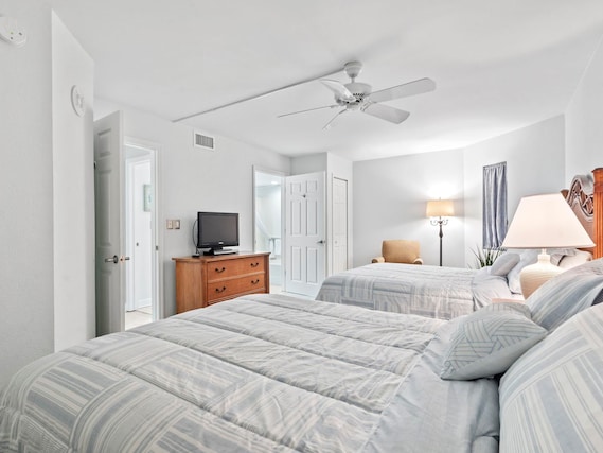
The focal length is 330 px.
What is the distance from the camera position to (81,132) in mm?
2392

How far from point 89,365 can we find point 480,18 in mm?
2686

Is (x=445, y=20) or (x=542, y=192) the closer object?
(x=445, y=20)

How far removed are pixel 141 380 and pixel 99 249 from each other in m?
2.29

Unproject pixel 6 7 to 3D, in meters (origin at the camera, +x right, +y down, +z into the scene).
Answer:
(-1.61, -1.19, 1.73)

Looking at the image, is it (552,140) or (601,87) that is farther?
(552,140)

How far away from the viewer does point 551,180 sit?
398 centimetres

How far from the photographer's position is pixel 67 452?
839mm

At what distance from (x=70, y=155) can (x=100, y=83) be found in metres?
0.95

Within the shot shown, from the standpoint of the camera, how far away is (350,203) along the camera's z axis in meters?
6.35

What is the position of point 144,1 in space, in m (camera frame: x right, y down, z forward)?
(-0.89, -1.27, 1.82)

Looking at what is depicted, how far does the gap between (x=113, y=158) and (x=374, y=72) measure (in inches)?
89.1

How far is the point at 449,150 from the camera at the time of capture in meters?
5.51

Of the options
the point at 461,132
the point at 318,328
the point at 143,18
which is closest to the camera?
the point at 318,328

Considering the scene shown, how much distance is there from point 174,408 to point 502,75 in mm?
3332

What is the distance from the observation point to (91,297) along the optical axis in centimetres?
257

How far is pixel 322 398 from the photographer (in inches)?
36.4

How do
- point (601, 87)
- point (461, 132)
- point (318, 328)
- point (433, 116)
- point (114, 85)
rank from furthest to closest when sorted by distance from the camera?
point (461, 132)
point (433, 116)
point (114, 85)
point (601, 87)
point (318, 328)

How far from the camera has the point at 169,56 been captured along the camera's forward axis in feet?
7.88

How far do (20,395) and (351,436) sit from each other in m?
1.07

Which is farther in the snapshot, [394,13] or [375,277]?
[375,277]

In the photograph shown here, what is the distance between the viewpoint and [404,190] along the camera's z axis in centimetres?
592

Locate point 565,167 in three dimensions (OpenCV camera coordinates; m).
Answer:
(2.93, -0.66, 3.78)
